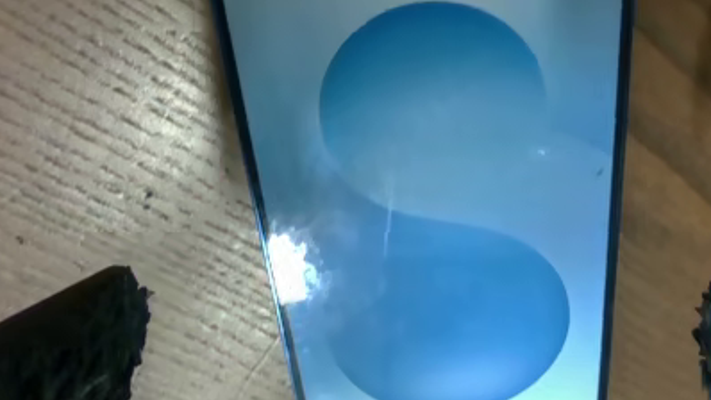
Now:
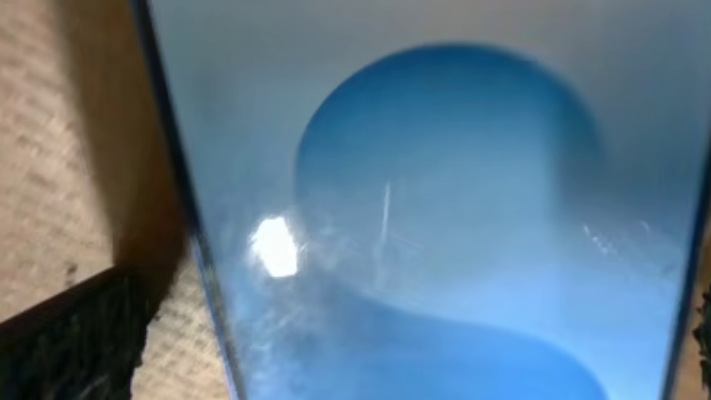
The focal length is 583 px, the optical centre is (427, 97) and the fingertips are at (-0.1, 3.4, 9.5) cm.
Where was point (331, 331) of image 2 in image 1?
[351, 236]
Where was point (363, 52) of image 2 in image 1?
[367, 11]
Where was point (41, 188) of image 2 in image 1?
[130, 126]
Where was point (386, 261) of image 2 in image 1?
[391, 172]
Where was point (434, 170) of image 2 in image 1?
[418, 101]
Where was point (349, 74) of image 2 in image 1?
[357, 27]
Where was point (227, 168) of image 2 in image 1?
[272, 104]
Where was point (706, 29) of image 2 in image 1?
out of view
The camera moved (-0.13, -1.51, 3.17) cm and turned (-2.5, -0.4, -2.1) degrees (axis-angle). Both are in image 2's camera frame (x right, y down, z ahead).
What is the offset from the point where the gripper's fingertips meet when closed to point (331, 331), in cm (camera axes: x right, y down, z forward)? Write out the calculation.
In image 1: (351, 236)
Lens distortion: small
Without the rotation = (351, 236) rotated by (2.5, 0.4, 2.1) degrees = (351, 207)
Shift in y = 207 - 331 = -124 px
Pixels from centre = 207 - 97 = 110 px
Depth = (focal length * move down - pixels from centre * move ahead) / shift = (583 * (-1.51) - 110 * 3.17) / (-124) = (-880.33 - 348.7) / (-124) = -1229.03 / (-124) = 9.9 cm
Right of the camera = (x - centre x) * depth / focal length = (331 - 427) * 9.9 / 583 = -1.6 cm
Down from the camera = (y - centre y) * depth / focal length = (331 - 97) * 9.9 / 583 = 4.0 cm
Offset = (right, down, depth) - fingertips = (-1.6, 4.0, 9.9) - (-0.1, 3.4, 9.5) = (-1.5, 0.6, 0.4) cm
Would closing now pinch that exact spot? yes
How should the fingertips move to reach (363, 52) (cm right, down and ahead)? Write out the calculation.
In image 1: (367, 11)
Lens distortion: small
Without the rotation = (367, 11) rotated by (2.5, 0.4, 2.1) degrees = (374, -17)
Shift in y = -17 - 52 = -69 px
Pixels from centre = -17 - 97 = -114 px
Depth = (focal length * move down - pixels from centre * move ahead) / shift = (583 * (-1.51) - (-114) * 3.17) / (-69) = (-880.33 - (-361.38)) / (-69) = -518.95 / (-69) = 7.5 cm
Right of the camera = (x - centre x) * depth / focal length = (363 - 427) * 7.5 / 583 = -0.8 cm
Down from the camera = (y - centre y) * depth / focal length = (52 - 97) * 7.5 / 583 = -0.6 cm
Offset = (right, down, depth) - fingertips = (-0.8, -0.6, 7.5) - (-0.1, 3.4, 9.5) = (-0.7, -4.0, -2.0) cm
Would closing now pinch that exact spot? no
